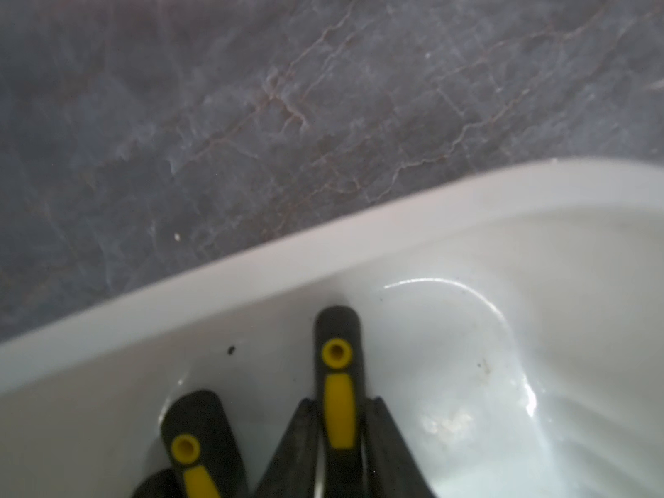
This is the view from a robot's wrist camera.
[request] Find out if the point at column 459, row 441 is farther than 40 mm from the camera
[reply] yes
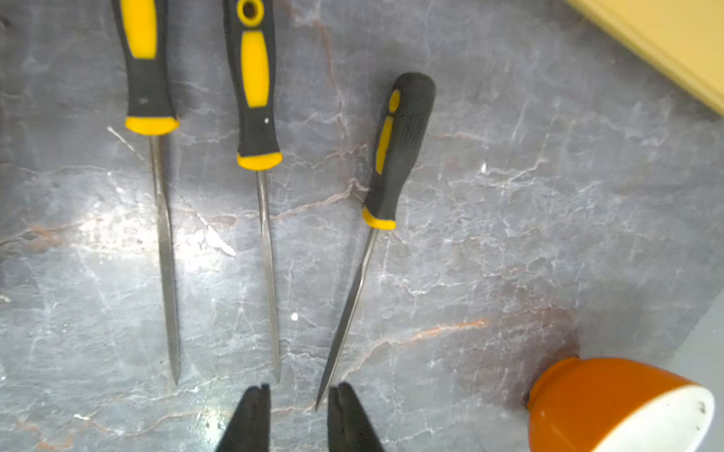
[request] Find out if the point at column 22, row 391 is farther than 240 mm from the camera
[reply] no
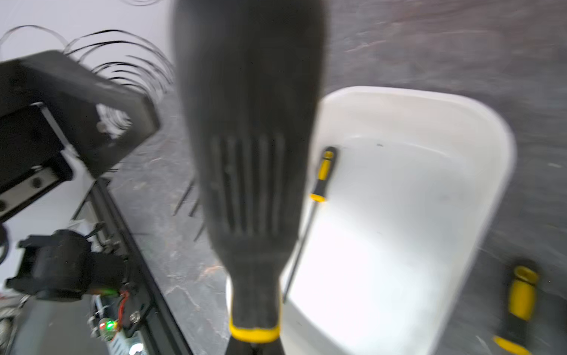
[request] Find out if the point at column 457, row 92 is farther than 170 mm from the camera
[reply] yes
